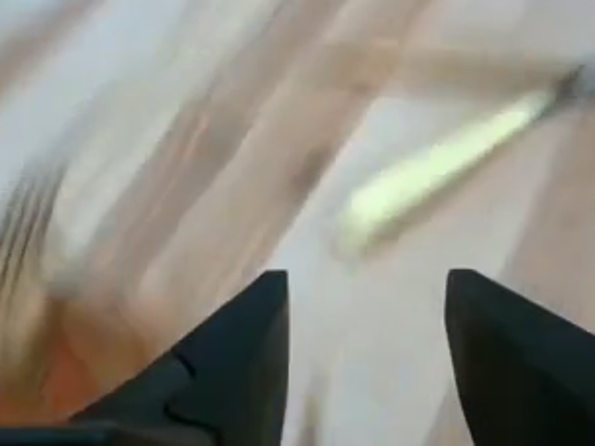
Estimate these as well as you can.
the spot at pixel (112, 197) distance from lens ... 29.4 cm
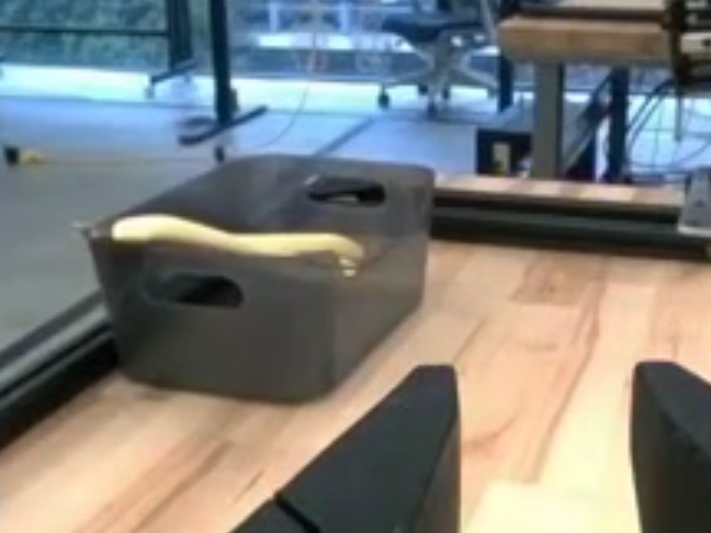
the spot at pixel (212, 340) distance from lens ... 55.0 cm
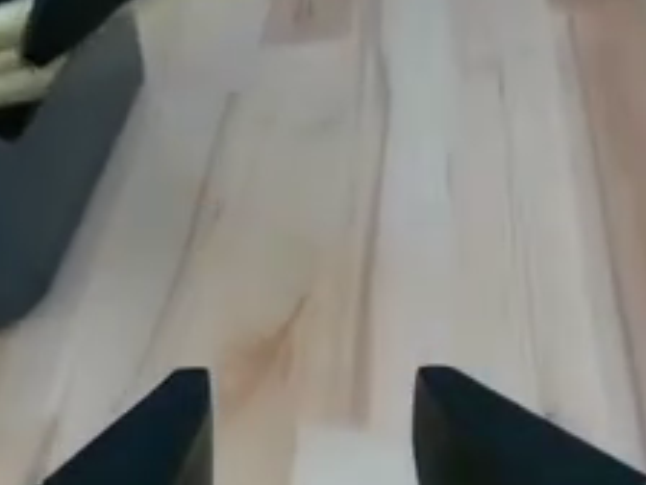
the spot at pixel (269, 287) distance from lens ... 32.7 cm
